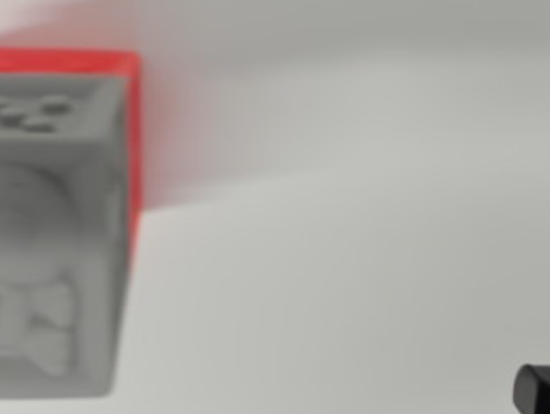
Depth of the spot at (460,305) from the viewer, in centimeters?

28.7

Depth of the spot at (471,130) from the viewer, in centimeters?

26.7

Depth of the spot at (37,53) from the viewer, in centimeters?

24.3

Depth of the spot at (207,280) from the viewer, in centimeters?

27.7

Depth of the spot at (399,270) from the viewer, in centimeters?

28.1

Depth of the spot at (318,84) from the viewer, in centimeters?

25.8

